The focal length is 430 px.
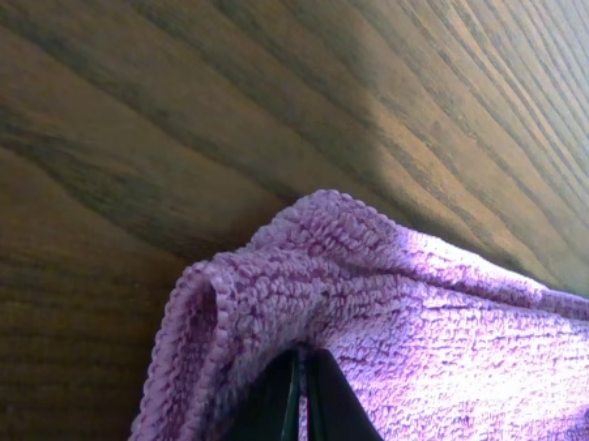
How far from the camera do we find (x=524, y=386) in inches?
6.48

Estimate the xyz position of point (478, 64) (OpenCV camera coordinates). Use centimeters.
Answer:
(5.8, -4.9, 13.2)

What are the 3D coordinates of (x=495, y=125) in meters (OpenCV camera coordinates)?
(0.069, -0.032, 0.144)

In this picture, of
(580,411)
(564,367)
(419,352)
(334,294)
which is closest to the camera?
(334,294)

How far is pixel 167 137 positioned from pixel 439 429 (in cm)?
12.8

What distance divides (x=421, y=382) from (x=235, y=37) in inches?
4.24

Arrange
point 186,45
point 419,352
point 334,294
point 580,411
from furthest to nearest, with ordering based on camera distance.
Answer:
point 580,411 > point 419,352 > point 334,294 > point 186,45

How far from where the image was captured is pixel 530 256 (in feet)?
0.593

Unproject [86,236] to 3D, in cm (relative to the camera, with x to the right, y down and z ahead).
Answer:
(-3.4, 0.3, 6.9)

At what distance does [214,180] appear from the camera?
82 mm

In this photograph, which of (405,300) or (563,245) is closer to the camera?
(405,300)

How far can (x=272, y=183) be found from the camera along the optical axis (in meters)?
0.090

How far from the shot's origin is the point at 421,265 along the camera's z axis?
120 millimetres

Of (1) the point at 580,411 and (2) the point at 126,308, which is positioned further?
(1) the point at 580,411

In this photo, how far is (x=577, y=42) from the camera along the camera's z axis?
177 mm

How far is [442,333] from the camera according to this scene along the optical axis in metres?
0.125

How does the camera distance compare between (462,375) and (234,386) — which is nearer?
(234,386)

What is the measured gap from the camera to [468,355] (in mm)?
136

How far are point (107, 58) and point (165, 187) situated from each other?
2.3 centimetres

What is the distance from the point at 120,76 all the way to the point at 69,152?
15 mm

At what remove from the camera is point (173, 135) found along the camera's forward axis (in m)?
0.075

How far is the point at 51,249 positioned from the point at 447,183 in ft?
0.356

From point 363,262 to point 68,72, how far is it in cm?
7.4
